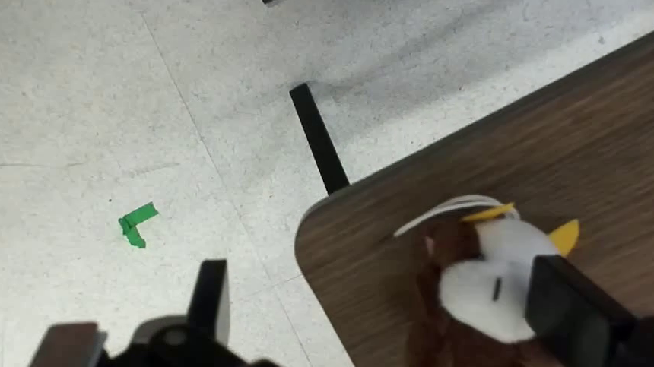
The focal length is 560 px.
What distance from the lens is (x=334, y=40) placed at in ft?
2.876

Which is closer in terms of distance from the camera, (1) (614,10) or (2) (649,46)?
(2) (649,46)

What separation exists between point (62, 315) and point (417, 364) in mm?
980

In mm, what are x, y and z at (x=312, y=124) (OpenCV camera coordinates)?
(-21, -85, 811)

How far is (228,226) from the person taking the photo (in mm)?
950

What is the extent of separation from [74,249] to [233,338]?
32.7cm

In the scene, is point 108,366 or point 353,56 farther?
point 353,56

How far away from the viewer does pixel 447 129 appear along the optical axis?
88.4 cm

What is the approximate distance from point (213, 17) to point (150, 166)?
26.6 centimetres

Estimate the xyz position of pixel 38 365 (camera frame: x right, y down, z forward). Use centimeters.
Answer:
(-5.3, 3.4, 9.8)

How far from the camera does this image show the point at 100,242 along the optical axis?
964mm

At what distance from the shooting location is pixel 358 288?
20.8cm

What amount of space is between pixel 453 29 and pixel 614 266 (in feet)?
2.319

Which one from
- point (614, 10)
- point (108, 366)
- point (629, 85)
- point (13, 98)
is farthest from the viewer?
point (13, 98)

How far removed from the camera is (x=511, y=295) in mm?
160

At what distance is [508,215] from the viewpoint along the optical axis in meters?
0.184

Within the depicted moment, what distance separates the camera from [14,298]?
98.9 cm

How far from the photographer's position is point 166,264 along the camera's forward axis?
0.968m

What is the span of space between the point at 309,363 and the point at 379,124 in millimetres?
443

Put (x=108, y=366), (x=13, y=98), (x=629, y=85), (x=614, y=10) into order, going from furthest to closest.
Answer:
(x=13, y=98)
(x=614, y=10)
(x=629, y=85)
(x=108, y=366)

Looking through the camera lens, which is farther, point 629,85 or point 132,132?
point 132,132

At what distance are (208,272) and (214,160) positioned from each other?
2.640 ft

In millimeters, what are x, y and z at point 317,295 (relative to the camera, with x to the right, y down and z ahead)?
(-4, 43, 210)
